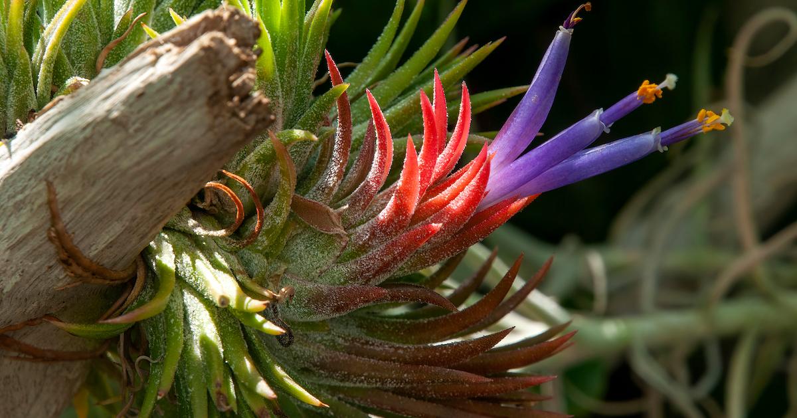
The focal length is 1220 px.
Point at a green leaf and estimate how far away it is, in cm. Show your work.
Pixel: (412, 102)
Endpoints: (351, 146), (501, 40)
Span in pixels = √((501 − 351)² + (146 − 40)²) = 184 px
True span ≈ 3.6 cm
Depth = focal length × true span ÷ span in pixels = 1220 × 3.6 ÷ 184 = 23.9 cm
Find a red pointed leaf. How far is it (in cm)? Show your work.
Pixel: (374, 369)
Endpoints: (290, 353), (487, 381)
Span in pixels = √((487 − 290)² + (381 − 353)²) = 199 px
True span ≈ 3.7 cm
Depth = focal length × true span ÷ span in pixels = 1220 × 3.7 ÷ 199 = 22.7 cm
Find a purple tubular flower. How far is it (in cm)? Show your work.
Pixel: (619, 152)
Endpoints: (506, 194), (729, 114)
Span in pixels = √((729 − 506)² + (194 − 114)²) = 237 px
True span ≈ 4.3 cm
Depth = focal length × true span ÷ span in pixels = 1220 × 4.3 ÷ 237 = 22.1 cm
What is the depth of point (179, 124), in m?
0.19
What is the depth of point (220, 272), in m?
0.21
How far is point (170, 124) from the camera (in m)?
0.19
